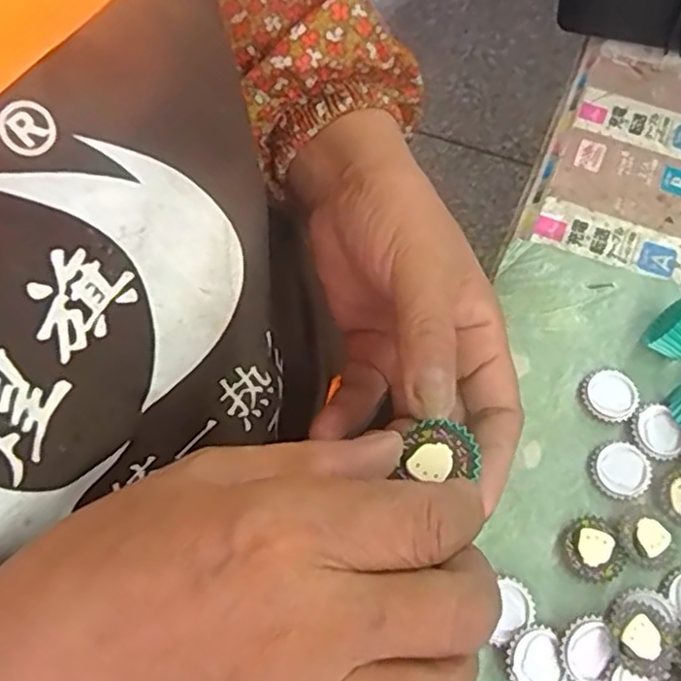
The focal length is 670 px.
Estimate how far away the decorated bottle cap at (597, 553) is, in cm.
30.2
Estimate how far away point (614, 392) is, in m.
0.334
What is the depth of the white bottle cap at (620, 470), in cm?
31.9
